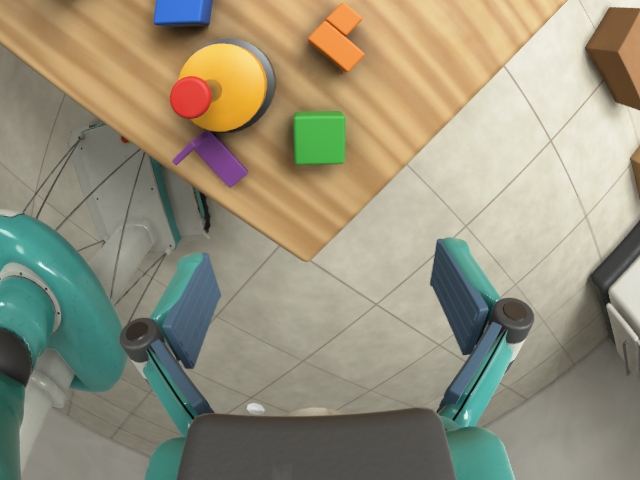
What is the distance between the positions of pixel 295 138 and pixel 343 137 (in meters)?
0.055

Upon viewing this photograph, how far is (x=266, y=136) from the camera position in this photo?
38.8 cm

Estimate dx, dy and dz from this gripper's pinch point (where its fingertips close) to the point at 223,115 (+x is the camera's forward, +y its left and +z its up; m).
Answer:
(0.180, 0.106, 0.147)

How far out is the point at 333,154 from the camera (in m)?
0.365

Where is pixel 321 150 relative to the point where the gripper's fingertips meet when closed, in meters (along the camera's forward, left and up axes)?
(0.226, 0.000, 0.116)

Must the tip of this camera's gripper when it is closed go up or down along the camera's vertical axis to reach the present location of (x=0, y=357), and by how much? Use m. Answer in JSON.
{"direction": "down", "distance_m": 0.150}

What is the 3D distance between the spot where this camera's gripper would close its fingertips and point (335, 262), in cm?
132.2

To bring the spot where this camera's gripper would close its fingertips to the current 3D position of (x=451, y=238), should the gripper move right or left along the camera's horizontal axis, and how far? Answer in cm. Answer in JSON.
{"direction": "right", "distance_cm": 5.3}

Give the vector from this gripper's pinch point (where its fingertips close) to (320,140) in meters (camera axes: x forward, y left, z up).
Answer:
(0.219, 0.001, 0.127)

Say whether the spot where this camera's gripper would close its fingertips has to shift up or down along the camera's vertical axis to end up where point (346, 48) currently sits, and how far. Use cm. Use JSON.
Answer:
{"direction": "up", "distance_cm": 22.1}

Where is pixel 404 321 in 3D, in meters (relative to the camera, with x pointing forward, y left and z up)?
(1.687, -0.469, -0.452)

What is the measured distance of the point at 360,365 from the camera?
1880 mm

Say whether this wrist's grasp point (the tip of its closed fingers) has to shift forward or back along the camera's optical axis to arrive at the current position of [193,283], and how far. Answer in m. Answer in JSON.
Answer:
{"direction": "back", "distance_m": 0.022}

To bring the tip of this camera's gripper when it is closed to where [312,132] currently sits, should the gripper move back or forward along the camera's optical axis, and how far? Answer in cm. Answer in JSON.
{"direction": "forward", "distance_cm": 21.4}

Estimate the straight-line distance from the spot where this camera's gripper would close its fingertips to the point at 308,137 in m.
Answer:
0.253

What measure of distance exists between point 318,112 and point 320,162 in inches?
2.43

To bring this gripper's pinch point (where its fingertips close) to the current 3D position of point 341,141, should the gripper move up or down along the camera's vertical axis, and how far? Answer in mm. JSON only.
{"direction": "up", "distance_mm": 126}

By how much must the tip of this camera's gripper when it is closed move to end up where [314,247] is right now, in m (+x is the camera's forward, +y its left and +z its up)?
(0.343, 0.010, 0.001)

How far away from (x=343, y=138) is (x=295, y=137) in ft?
0.182

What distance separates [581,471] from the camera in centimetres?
156.6
